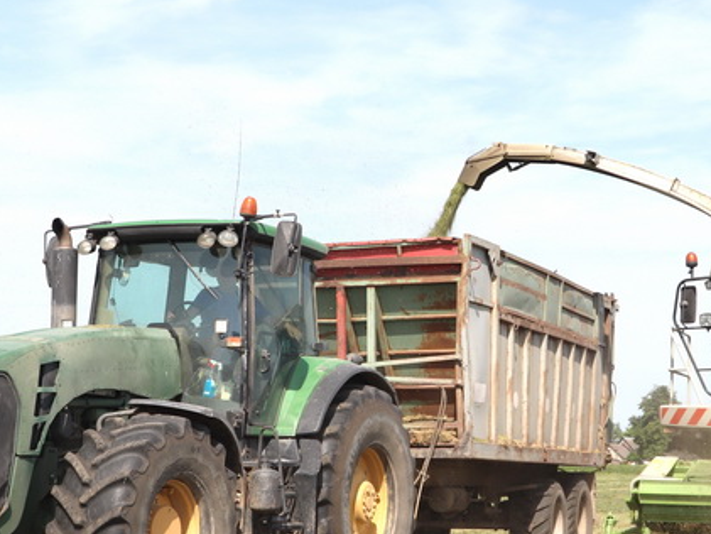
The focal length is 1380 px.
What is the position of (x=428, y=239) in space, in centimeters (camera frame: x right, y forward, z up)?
(55, 1036, 21)

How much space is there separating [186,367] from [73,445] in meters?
0.94

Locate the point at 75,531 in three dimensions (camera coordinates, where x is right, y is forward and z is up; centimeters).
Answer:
(-134, 670, -126)

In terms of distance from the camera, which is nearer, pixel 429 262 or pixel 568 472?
pixel 429 262

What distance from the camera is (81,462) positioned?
269 inches

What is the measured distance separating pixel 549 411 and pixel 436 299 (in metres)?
2.27

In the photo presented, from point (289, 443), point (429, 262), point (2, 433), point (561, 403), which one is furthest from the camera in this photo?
point (561, 403)

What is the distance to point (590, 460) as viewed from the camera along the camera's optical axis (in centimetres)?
1328

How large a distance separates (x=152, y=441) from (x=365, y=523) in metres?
2.48

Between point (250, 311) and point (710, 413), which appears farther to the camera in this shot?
point (710, 413)

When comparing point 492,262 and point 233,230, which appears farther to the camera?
point 492,262

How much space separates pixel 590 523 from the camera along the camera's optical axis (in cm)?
1333

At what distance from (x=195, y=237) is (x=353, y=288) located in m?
2.67

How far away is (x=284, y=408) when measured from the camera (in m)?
8.46

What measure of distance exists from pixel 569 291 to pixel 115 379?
20.6 feet

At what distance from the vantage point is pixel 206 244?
8140 mm

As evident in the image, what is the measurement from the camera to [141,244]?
836 cm

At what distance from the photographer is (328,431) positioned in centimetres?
843

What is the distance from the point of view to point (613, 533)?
11049 mm

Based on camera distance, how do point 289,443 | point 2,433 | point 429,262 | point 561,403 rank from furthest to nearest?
point 561,403 → point 429,262 → point 289,443 → point 2,433

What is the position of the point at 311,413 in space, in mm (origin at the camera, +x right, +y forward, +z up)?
(-261, 8297, -873)

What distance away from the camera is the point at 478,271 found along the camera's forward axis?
34.4 feet

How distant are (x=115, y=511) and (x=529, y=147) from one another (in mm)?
9459
